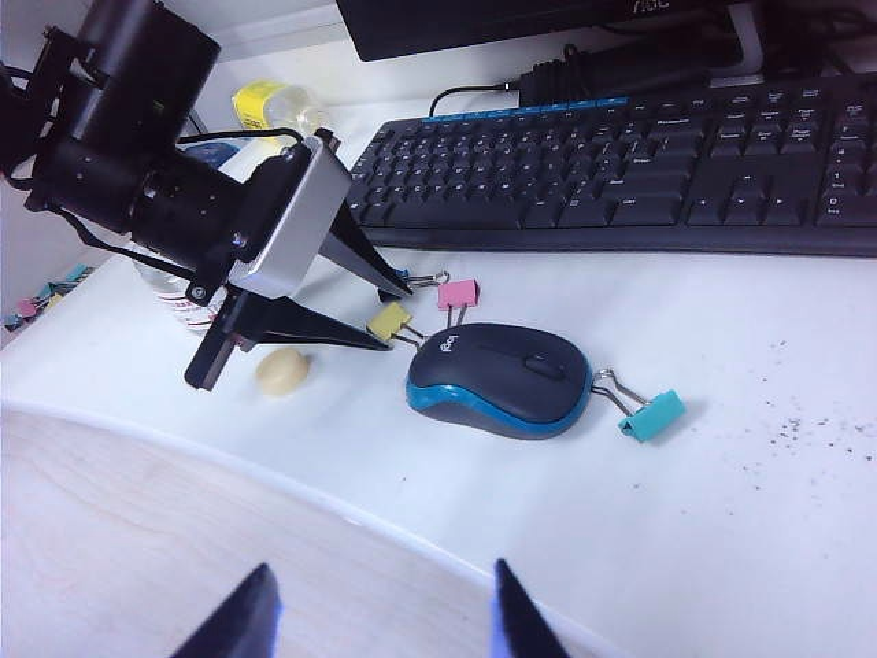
How much do the fingers need to go left or right to get in line with the small blue paper clamp located at <640, 424> (cm)? A rough figure will do.
Answer: right by 9 centimetres
Are the gripper and the mouse located at <507, 380> aligned to within 5 centimetres?
Answer: no
Compute the depth of the mouse located at <507, 380> in camera coordinates. (in cm) A rough figure will do.
Answer: 30 centimetres
How far is the small blue paper clamp located at <640, 424> from me, looking through this camera (cm)? A rough figure will do.
Answer: 28 centimetres
